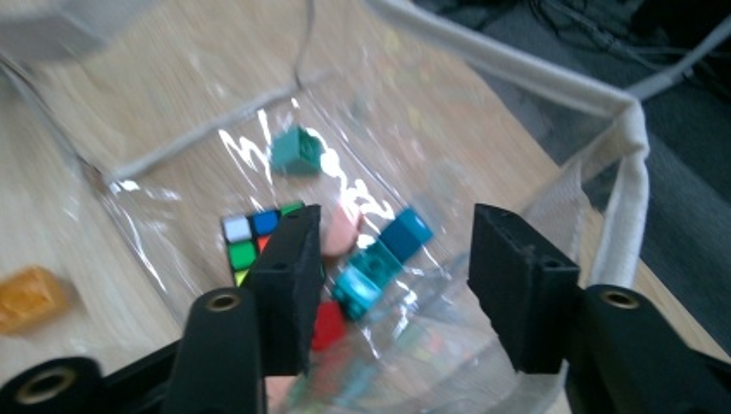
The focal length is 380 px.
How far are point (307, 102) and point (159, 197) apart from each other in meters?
0.156

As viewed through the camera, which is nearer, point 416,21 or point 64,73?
point 416,21

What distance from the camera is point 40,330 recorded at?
24.5cm

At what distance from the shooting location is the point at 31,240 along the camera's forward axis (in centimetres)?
26.8

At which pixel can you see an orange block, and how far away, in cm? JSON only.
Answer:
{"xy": [30, 299], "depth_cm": 23.5}

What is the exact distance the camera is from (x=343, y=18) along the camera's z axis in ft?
1.379

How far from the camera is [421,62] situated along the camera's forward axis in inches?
16.26

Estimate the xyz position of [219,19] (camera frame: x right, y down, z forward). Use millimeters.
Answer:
(-151, -194, 387)

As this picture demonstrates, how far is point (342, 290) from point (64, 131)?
0.267 meters

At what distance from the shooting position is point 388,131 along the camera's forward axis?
0.365 metres

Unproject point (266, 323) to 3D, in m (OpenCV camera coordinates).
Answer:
(-0.018, 0.022, 0.070)

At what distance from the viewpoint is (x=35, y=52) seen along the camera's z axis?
0.496 feet

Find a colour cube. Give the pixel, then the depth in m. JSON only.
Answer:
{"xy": [250, 240], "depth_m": 0.237}

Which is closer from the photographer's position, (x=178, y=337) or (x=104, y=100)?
(x=178, y=337)

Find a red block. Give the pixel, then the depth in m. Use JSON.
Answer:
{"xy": [328, 325], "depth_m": 0.247}

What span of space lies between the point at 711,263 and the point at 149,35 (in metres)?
1.561

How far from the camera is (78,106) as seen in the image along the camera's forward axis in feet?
1.053

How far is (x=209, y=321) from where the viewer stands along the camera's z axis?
0.061 meters

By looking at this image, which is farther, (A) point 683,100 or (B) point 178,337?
(A) point 683,100

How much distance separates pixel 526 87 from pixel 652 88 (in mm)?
1702
